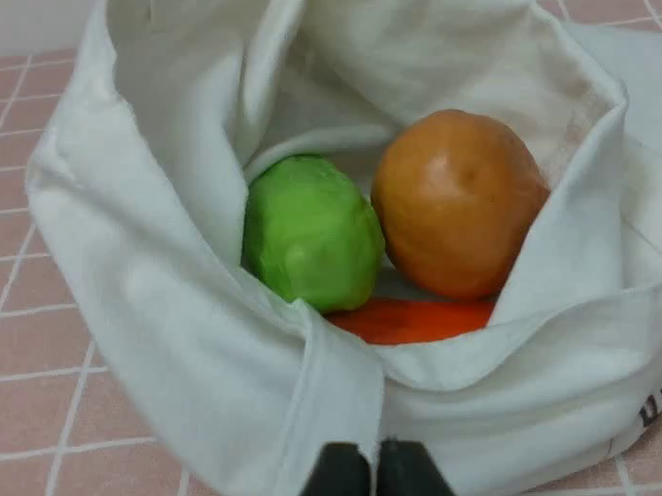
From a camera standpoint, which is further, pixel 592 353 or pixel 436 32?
pixel 436 32

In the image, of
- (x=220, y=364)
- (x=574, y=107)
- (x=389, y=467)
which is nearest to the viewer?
(x=389, y=467)

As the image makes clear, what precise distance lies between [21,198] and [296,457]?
0.27 m

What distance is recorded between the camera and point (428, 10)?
30.0cm

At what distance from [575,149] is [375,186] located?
7.2 centimetres

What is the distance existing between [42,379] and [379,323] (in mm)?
136

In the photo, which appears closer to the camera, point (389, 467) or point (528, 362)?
point (389, 467)

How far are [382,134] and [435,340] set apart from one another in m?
0.10

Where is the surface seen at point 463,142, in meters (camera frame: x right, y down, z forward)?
(0.040, -0.032, 0.263)

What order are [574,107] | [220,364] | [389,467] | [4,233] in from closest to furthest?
[389,467] < [220,364] < [574,107] < [4,233]

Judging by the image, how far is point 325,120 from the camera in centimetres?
32.6

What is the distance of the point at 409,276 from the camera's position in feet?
0.92

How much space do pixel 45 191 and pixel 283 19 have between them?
0.10m

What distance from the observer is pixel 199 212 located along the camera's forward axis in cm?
24.9

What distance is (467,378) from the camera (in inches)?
9.58

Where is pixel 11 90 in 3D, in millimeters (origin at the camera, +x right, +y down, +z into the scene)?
(-186, -92, 519)

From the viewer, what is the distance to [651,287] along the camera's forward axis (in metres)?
0.25

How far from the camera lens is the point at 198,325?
23.9 cm

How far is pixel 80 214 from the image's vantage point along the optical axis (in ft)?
0.80

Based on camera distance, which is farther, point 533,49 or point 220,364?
point 533,49

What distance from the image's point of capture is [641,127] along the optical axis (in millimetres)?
371

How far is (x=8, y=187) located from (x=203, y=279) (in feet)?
0.79

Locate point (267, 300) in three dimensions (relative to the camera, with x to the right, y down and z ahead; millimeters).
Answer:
(-18, 14, 240)
